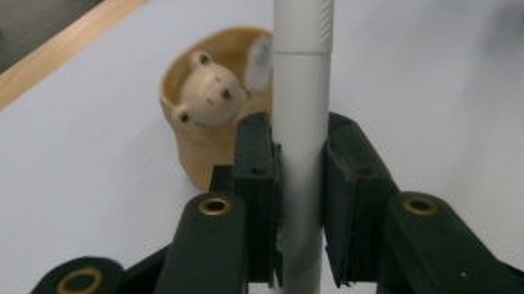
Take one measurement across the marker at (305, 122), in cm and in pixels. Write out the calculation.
Physical span ≈ 1.3 cm
Endpoints: (270, 122), (326, 123)
Span in the image = √((326 − 270)² + (123 − 122)²) = 56 px
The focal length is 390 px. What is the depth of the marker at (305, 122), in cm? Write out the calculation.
Depth = focal length × physical span / span in the image = 390 × 1.3 / 56 = 9.1 cm
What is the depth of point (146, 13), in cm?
42.2
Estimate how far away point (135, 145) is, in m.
0.30
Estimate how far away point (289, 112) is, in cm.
8.9
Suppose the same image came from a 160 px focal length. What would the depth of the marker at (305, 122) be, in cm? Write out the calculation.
Depth = focal length × physical span / span in the image = 160 × 1.3 / 56 = 3.7 cm
